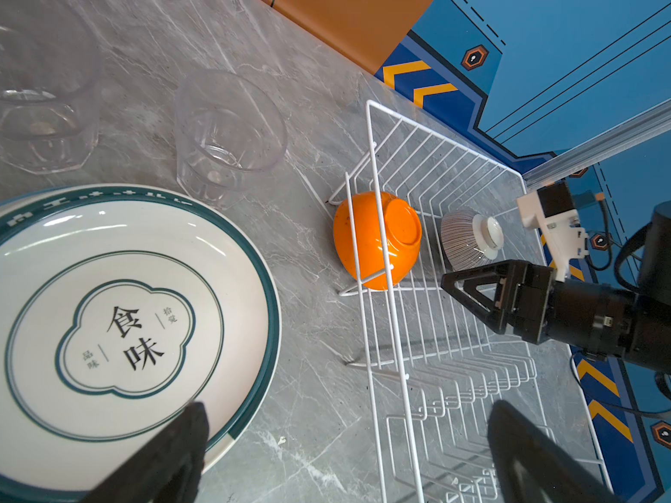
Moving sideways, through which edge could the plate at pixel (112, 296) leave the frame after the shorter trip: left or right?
left
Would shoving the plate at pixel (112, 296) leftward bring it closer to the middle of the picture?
no
